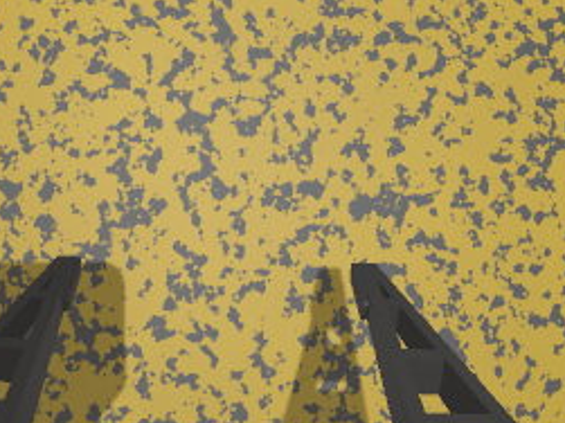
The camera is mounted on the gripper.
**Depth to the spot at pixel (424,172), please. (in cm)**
22.3 cm.

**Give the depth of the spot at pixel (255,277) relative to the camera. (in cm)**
21.1 cm.

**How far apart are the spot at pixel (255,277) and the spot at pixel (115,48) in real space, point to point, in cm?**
7.6 cm.

